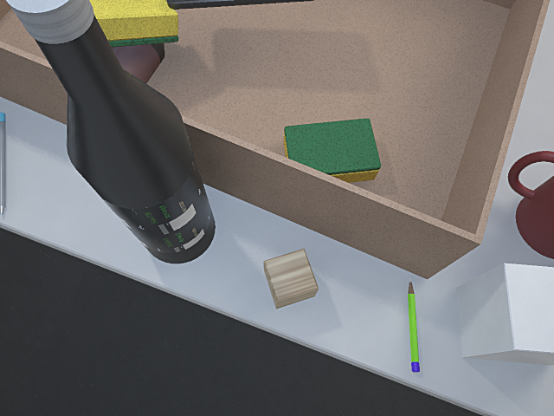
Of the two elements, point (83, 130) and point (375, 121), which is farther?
point (375, 121)

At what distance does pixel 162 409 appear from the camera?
1052 millimetres

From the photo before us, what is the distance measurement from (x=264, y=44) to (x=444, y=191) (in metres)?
0.28

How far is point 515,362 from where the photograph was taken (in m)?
0.41

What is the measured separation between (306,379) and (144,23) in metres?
0.91

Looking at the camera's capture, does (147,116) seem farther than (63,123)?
No

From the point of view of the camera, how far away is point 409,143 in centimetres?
49.9

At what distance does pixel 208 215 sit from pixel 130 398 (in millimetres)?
848

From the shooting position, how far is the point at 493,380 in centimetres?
40.8

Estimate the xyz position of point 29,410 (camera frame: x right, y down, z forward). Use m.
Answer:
(-0.591, 0.484, 1.045)

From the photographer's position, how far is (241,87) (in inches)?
20.57

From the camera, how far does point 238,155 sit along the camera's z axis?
14.85 inches

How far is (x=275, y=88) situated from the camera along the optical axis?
0.52m

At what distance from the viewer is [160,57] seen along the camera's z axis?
0.50 meters

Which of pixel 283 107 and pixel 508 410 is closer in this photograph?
pixel 508 410

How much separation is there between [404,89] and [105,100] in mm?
395

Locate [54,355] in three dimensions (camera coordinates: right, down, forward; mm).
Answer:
(-557, 369, 1092)
